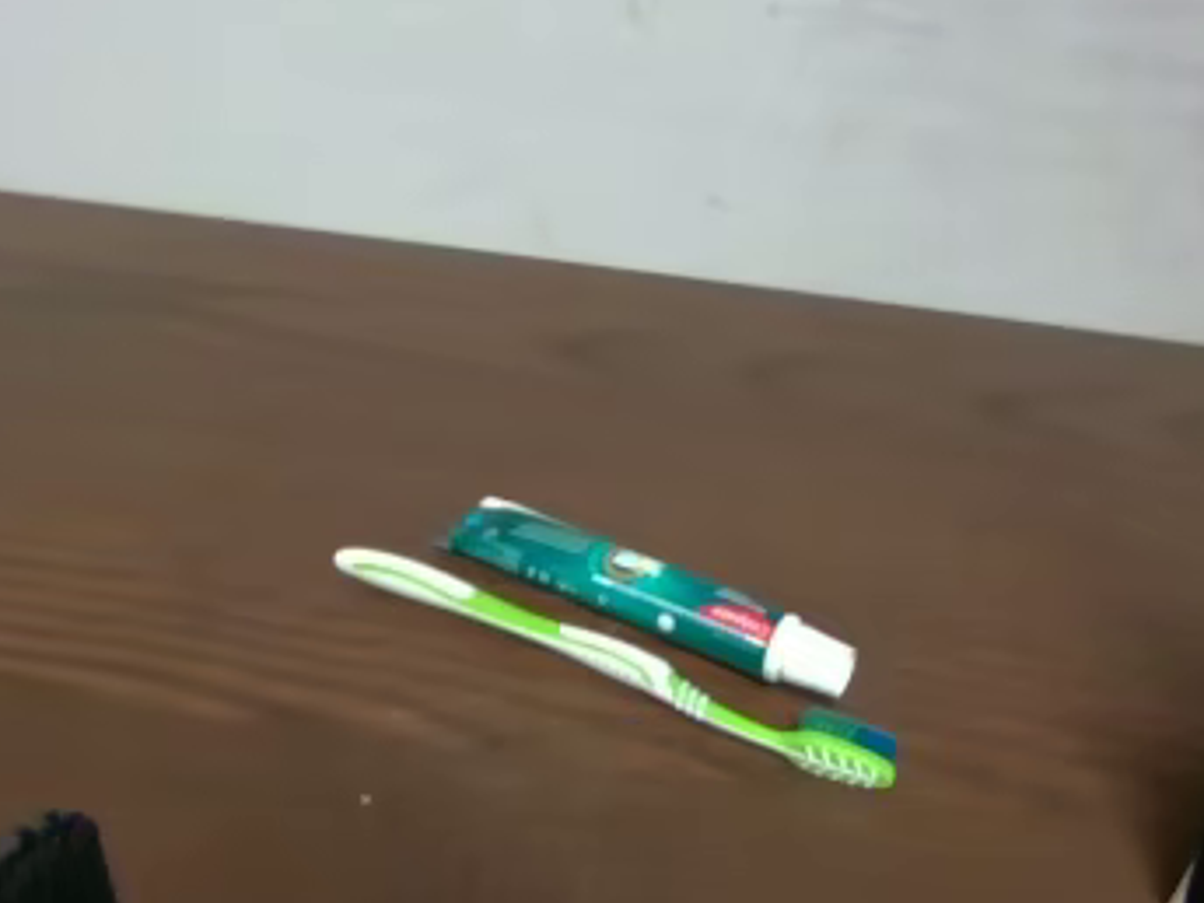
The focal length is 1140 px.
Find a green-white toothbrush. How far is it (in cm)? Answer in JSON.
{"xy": [838, 750], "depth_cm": 32.3}
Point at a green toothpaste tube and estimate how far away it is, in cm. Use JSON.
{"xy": [698, 614], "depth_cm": 35.2}
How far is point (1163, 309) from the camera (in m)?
0.61
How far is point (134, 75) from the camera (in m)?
0.58
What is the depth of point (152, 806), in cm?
28.9
